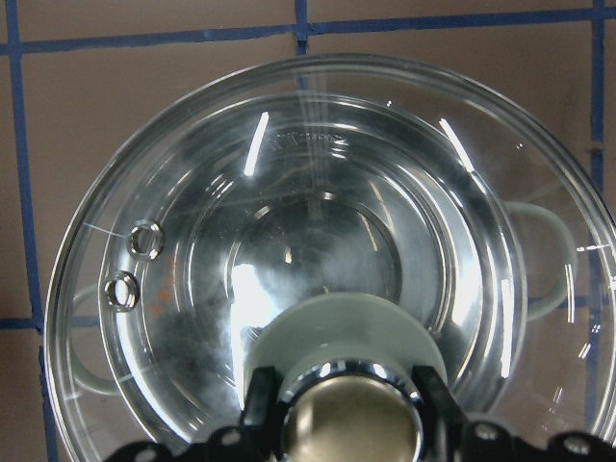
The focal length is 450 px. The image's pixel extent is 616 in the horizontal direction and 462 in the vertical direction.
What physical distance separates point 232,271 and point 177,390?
0.07 metres

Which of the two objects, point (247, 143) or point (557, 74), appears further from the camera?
point (557, 74)

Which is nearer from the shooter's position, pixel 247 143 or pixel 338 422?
pixel 338 422

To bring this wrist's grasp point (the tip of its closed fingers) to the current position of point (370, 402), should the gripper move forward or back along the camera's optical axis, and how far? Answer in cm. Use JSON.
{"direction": "back", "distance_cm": 3.2}

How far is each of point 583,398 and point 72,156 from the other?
1.583ft

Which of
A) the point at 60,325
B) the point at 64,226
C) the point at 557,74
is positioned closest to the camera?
the point at 60,325

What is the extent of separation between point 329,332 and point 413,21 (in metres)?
0.30

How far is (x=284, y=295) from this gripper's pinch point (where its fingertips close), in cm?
12.3

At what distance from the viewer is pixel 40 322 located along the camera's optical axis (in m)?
0.40

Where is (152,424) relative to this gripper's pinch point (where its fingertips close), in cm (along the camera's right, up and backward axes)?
(-9.0, -3.8, -6.1)

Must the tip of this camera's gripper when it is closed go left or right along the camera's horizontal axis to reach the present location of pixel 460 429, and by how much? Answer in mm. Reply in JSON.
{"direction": "right", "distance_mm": 27}

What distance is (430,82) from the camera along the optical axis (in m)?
0.19

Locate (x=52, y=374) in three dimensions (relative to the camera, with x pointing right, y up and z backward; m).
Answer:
(-0.109, -0.061, -0.188)

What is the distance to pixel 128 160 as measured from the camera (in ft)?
0.64

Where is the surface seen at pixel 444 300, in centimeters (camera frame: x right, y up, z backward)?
(7.7, -4.0, -25.8)

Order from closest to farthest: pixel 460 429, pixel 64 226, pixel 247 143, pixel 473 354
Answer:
pixel 460 429, pixel 247 143, pixel 473 354, pixel 64 226

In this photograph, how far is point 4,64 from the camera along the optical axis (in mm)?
380

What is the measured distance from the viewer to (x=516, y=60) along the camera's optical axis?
1.196ft

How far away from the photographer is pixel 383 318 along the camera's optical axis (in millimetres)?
159

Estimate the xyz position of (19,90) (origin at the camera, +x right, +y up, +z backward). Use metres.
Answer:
(-0.249, 0.120, -0.381)

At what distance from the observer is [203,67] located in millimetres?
374

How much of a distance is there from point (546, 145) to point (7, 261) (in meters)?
0.42

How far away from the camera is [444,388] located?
13.6cm

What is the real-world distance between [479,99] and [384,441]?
141 millimetres

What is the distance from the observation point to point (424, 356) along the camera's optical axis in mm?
153

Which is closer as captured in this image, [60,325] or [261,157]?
[60,325]

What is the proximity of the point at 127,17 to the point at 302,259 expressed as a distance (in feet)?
0.85
